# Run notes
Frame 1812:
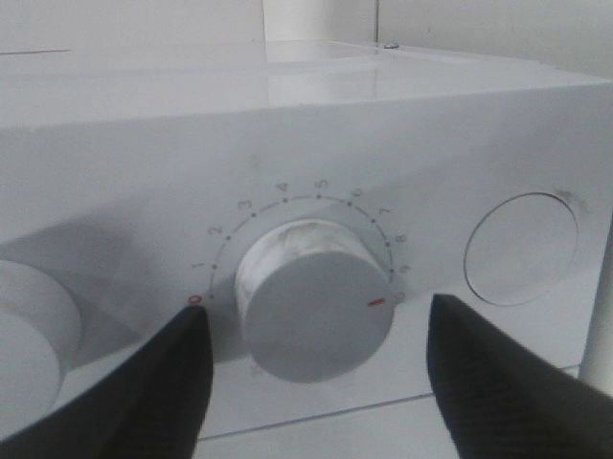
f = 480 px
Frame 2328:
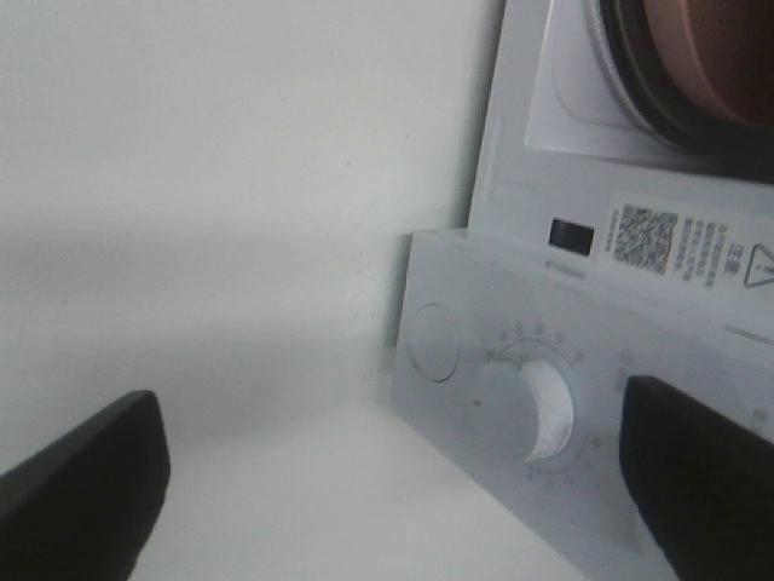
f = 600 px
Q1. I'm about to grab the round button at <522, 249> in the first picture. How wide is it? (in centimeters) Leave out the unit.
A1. 3.5

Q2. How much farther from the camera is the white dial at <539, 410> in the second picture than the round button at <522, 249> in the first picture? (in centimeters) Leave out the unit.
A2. 7.4

